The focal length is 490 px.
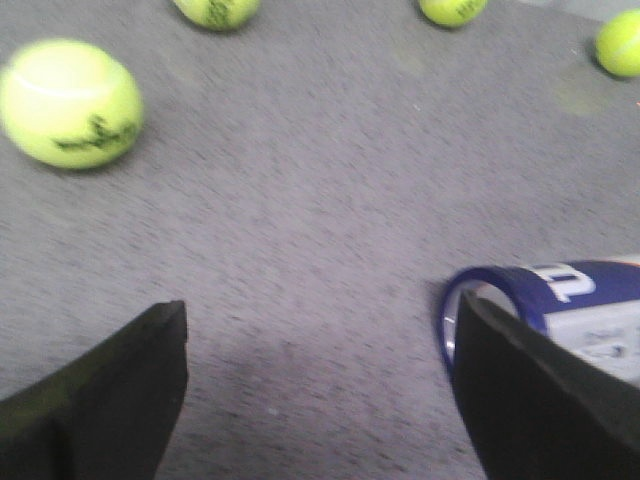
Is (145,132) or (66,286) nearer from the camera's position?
(66,286)

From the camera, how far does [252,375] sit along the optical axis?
0.845ft

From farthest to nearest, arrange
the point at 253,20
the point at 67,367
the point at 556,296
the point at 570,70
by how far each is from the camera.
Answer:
1. the point at 570,70
2. the point at 253,20
3. the point at 556,296
4. the point at 67,367

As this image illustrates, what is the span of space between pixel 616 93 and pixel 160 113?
18.41 inches

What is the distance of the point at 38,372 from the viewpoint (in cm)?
22.9

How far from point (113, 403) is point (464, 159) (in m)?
0.362

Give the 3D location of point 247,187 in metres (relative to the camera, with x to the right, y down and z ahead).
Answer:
(-0.048, -0.020, 0.319)

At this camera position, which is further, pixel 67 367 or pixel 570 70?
pixel 570 70

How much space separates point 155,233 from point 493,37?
1.334 feet

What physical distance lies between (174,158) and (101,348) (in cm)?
24.5

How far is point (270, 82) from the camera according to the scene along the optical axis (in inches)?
14.86

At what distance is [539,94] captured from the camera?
0.480 metres

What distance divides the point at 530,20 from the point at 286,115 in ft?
1.155

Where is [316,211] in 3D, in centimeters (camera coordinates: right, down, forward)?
(-0.3, -0.4, 32.6)

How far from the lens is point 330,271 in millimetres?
305

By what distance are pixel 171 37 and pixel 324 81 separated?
12.1 centimetres

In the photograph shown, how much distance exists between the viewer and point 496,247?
35.8 cm

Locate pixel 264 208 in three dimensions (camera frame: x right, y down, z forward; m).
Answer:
(-0.036, -0.006, 0.315)

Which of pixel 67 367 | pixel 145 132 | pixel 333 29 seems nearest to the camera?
pixel 67 367

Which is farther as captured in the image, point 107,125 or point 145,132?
point 145,132

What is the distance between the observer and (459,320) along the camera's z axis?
11.1 cm

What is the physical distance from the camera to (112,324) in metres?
0.250

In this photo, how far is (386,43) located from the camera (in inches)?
17.72
